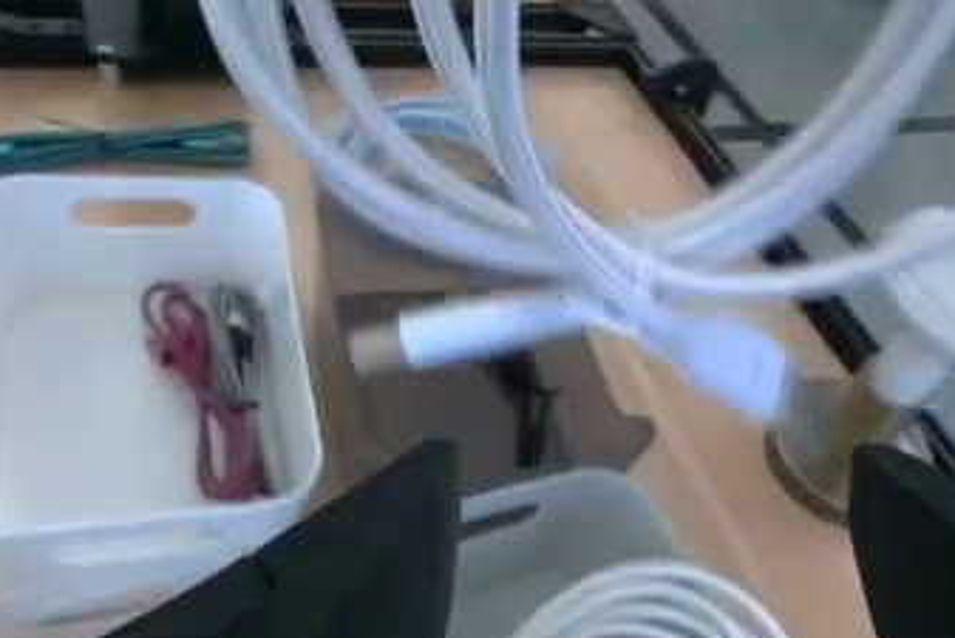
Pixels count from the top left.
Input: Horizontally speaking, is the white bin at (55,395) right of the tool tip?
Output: Nope
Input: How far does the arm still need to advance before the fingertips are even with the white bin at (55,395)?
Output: 0.308 metres more.
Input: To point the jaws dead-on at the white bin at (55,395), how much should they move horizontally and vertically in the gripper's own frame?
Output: It's 0.264 metres left and 0.132 metres down.
